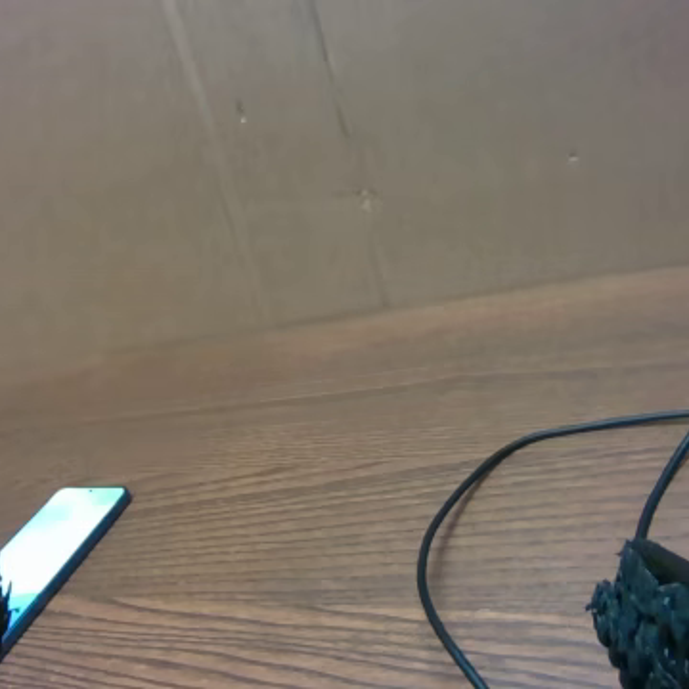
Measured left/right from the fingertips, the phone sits 7.5 inches left.
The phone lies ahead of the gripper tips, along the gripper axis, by 10.0 inches.
